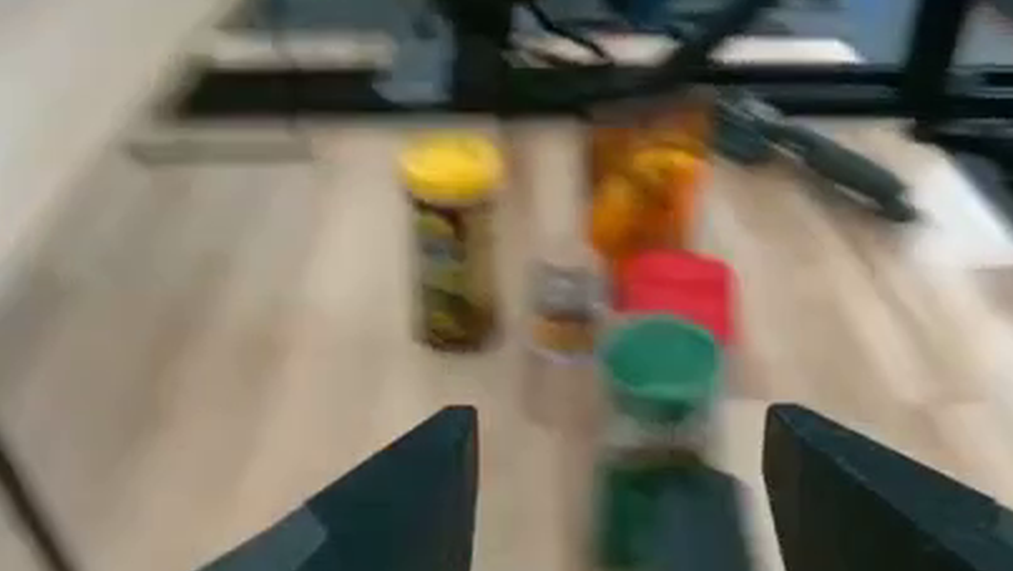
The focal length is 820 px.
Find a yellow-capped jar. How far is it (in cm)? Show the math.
Position in the image: (456, 159)
Edges: (451, 134), (451, 348)
Apparent size = 348 − 134 = 214 px
Physical size ≈ 11.1 cm
Depth = focal length × physical size ÷ apparent size = 820 × 11.1 ÷ 214 = 42.5 cm
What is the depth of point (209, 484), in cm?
36.7
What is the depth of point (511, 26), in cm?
64.2
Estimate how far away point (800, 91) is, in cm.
68.5
